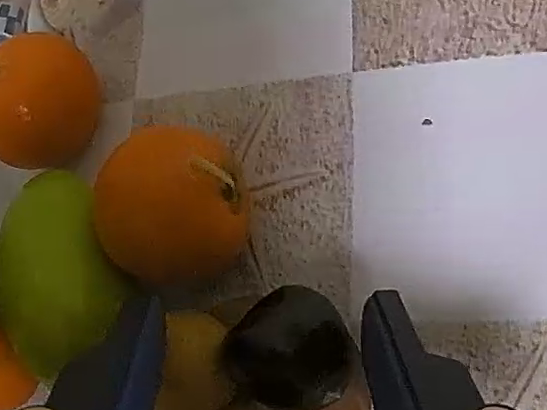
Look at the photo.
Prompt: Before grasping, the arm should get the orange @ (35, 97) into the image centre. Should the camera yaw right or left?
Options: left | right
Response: left

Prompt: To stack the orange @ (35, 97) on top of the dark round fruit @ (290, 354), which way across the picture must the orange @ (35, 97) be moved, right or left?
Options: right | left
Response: right

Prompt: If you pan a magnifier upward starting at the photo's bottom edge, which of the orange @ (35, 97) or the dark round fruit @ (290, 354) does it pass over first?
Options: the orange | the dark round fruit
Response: the dark round fruit

